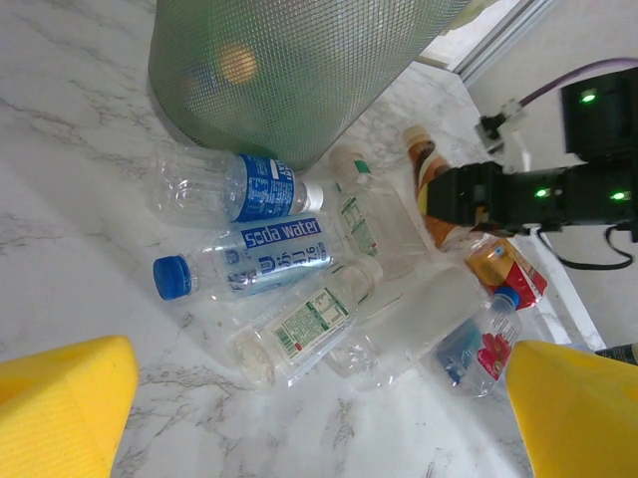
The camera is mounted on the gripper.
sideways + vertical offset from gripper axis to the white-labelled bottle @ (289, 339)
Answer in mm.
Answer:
Shift 24 millimetres left and 133 millimetres down.
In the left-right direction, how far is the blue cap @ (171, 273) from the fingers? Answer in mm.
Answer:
It's 111 millimetres left.
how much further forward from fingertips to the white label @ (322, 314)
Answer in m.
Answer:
Around 0.173 metres to go.
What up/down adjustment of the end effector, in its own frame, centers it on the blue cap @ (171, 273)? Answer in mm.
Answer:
Move 91 millimetres down.
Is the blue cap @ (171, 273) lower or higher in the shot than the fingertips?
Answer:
The blue cap @ (171, 273) is higher in the shot.
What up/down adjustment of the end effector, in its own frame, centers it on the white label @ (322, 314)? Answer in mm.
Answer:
It's 134 millimetres down in the gripper's frame.
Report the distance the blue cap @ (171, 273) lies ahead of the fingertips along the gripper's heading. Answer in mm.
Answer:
About 165 millimetres along the axis.
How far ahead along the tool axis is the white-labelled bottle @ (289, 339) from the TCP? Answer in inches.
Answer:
It's 5.7 inches.
